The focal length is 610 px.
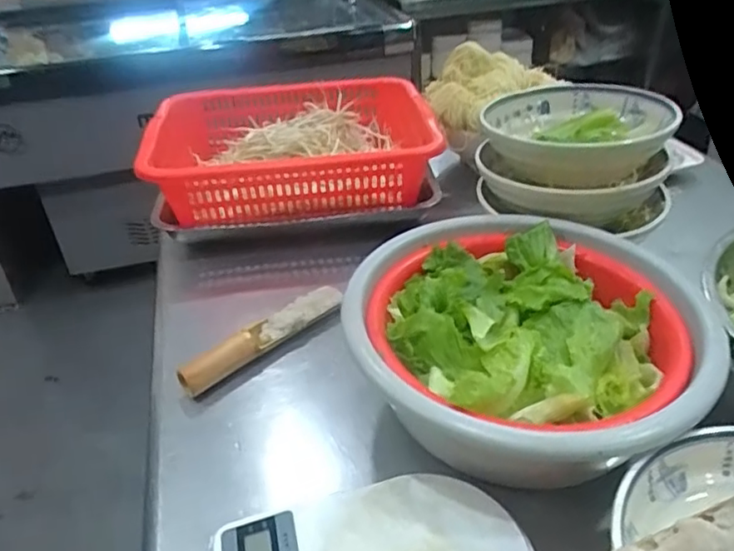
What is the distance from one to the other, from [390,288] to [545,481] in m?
0.215

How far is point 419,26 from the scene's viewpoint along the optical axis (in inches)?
94.68

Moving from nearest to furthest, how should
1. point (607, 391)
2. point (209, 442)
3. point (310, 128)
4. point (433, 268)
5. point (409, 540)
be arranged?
point (409, 540)
point (607, 391)
point (209, 442)
point (433, 268)
point (310, 128)

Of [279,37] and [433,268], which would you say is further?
[279,37]

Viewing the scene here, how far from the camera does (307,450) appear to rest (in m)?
0.535

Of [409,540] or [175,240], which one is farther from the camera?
[175,240]

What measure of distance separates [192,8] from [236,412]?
226.2 centimetres

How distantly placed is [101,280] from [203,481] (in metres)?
1.781

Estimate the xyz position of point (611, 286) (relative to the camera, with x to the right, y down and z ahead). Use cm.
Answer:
(23.3, 1.1, 58.5)

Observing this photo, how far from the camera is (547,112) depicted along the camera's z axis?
2.707 ft

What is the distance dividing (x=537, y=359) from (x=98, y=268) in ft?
6.224

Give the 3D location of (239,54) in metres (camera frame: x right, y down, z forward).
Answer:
(-0.433, -0.748, 2.072)

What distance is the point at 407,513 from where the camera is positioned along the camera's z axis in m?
0.446

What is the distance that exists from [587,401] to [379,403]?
18.6 centimetres

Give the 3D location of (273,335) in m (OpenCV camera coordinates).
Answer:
(-0.099, 0.063, 0.648)

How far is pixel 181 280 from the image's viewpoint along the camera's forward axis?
31.78 inches

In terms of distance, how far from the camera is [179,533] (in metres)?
0.484

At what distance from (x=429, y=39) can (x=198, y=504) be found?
2.339m

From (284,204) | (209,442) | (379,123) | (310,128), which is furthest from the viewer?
(379,123)

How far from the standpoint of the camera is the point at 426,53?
253.9cm

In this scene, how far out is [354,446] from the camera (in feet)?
1.752

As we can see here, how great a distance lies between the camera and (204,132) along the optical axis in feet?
3.139

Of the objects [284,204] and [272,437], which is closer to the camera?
[272,437]
